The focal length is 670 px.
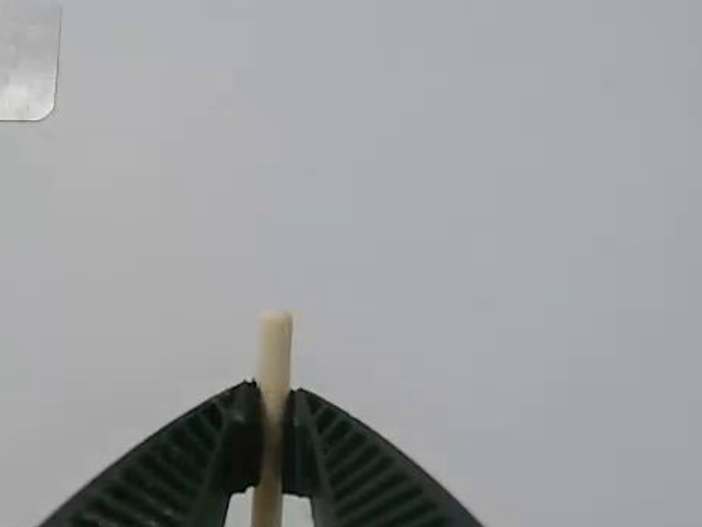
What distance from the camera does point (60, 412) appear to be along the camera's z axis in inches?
9.84

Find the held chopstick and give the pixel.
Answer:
(275, 343)

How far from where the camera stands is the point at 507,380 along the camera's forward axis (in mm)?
268

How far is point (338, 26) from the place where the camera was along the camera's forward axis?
0.298m

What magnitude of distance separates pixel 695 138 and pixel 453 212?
105 mm

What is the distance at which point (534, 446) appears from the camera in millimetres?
262

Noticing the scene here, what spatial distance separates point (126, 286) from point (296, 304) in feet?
0.220

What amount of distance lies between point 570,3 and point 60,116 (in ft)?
0.734

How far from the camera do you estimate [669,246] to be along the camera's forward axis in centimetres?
28.4

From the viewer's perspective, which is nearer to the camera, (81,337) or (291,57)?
(81,337)

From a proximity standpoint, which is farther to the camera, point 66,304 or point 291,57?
point 291,57

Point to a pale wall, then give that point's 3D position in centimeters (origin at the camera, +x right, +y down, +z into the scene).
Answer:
[498, 126], at (6.3, -5.8, 29.2)

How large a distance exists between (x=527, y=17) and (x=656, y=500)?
0.203m

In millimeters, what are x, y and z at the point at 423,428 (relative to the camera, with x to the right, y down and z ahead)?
(28, 63, 260)

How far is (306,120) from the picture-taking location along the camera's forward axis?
289 mm

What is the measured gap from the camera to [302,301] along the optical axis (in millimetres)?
268

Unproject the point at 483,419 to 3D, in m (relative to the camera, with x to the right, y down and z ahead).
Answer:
(0.051, 0.060, 0.263)

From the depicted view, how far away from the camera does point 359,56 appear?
0.296 m
